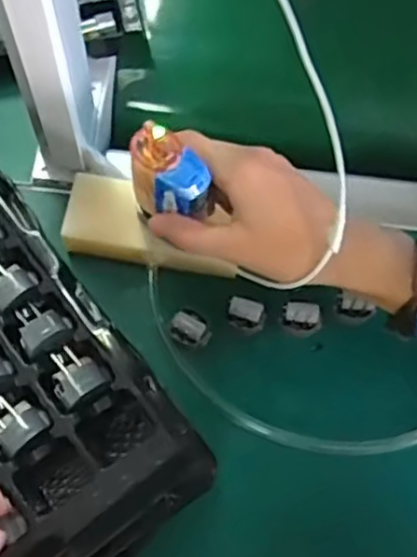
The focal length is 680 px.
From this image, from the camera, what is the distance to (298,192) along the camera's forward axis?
1.311ft

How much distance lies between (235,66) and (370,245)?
0.888 feet

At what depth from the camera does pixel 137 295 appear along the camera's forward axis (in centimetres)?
47.3

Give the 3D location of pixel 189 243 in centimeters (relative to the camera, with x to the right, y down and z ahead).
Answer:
(-1.1, -2.0, 40.7)

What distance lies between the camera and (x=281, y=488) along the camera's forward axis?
0.43m

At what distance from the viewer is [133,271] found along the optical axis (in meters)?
0.48

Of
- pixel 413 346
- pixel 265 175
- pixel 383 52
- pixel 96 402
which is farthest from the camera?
pixel 383 52

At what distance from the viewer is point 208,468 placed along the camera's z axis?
1.395ft

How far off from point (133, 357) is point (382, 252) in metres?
0.17

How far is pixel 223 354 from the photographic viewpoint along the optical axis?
46.2cm

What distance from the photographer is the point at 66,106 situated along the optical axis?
430 mm

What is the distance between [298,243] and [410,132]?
0.913 ft

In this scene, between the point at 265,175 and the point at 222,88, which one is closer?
the point at 265,175

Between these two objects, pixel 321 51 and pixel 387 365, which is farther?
pixel 321 51

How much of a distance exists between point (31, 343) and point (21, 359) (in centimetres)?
1.1

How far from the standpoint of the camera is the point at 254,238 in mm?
396

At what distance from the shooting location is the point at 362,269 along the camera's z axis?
39.6 centimetres

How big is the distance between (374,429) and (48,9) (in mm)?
319

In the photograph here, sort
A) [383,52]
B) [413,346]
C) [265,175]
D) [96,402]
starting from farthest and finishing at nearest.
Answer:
[383,52] → [413,346] → [265,175] → [96,402]

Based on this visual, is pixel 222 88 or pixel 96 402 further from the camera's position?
pixel 222 88

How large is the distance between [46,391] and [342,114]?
16.82 inches

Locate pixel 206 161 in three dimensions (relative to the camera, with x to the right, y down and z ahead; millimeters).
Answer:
(-1, -66, 397)

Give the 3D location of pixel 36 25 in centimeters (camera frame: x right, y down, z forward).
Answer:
(-9.0, -13.2, 36.7)
